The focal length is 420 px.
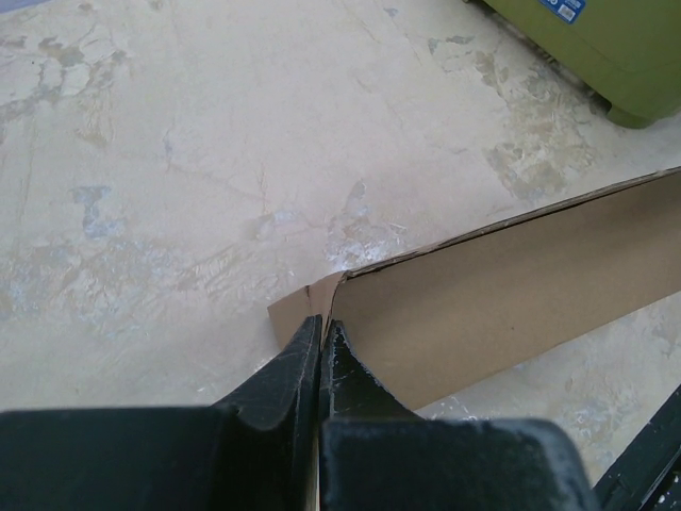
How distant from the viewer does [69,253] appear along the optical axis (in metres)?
0.345

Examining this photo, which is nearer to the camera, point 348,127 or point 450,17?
point 348,127

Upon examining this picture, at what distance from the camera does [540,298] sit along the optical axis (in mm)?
198

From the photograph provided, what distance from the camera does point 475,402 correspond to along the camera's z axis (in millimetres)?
351

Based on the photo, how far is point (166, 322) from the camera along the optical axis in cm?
33.7

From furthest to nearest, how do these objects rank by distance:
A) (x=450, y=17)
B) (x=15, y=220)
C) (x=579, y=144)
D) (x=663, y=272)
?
(x=450, y=17), (x=579, y=144), (x=15, y=220), (x=663, y=272)

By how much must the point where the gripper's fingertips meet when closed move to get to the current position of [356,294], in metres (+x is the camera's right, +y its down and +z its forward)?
(0.012, -0.009, 0.031)

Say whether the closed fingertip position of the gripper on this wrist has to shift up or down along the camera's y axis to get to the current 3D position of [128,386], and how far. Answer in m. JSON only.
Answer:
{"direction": "down", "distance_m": 0.073}

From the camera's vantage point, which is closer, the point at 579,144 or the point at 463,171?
the point at 463,171

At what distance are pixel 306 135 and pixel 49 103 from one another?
250mm

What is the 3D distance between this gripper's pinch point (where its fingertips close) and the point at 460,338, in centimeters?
6.8

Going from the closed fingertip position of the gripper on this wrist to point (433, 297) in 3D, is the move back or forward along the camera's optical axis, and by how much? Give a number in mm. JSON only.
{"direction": "forward", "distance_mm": 35}

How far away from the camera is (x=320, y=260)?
1.241 feet

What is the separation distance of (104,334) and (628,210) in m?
0.371

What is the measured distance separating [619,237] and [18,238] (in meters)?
0.439

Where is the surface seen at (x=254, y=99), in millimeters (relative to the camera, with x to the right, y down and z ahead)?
(-98, -169, 437)

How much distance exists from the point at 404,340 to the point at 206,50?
42.3cm

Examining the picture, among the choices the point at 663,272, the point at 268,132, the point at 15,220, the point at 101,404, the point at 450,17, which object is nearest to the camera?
the point at 663,272

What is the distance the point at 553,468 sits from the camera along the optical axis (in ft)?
0.101

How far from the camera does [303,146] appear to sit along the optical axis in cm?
42.4

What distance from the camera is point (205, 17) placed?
47.1 cm

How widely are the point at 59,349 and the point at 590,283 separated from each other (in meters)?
0.367

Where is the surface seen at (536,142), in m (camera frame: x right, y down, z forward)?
(0.219, -0.135, 0.477)

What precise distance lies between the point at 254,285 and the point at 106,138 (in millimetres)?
206

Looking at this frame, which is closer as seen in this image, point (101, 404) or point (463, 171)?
point (101, 404)

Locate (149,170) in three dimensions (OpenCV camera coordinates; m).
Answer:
(-0.185, -0.082, 0.386)

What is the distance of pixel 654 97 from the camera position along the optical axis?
17.88 inches
